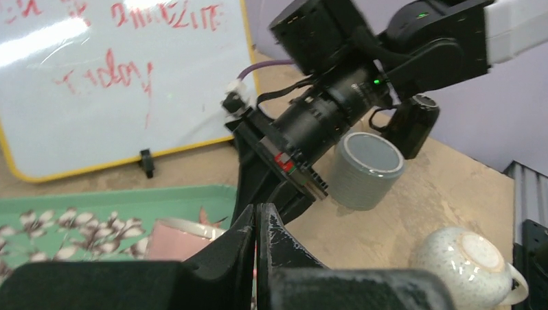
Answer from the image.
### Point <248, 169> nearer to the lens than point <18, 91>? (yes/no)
Yes.

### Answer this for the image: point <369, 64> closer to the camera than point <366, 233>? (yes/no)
Yes.

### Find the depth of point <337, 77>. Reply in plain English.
Maybe 26 cm.

